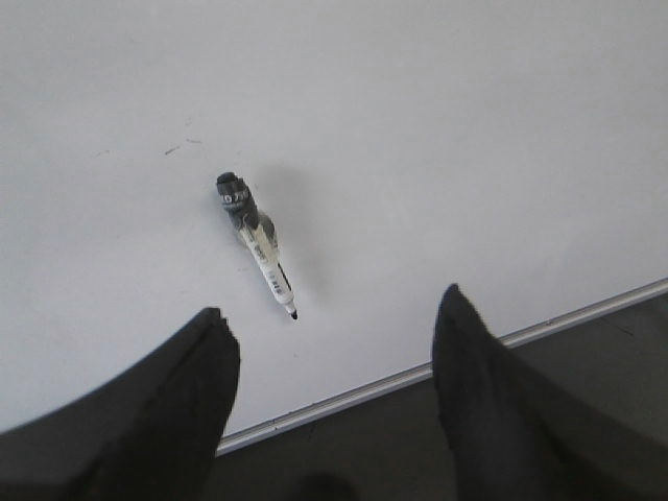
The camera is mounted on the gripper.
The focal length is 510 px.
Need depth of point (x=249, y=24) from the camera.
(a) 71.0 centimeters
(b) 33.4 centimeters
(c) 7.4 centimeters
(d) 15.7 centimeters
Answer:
b
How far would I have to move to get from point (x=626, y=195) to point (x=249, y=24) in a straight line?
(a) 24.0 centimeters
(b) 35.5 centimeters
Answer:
b
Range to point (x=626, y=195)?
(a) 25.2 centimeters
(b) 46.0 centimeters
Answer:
b
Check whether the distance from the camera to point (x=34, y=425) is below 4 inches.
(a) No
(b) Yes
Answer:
b
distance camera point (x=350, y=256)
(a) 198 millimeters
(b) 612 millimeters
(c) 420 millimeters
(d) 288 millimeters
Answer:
c
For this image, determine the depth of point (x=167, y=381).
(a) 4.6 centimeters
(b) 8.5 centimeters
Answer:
b
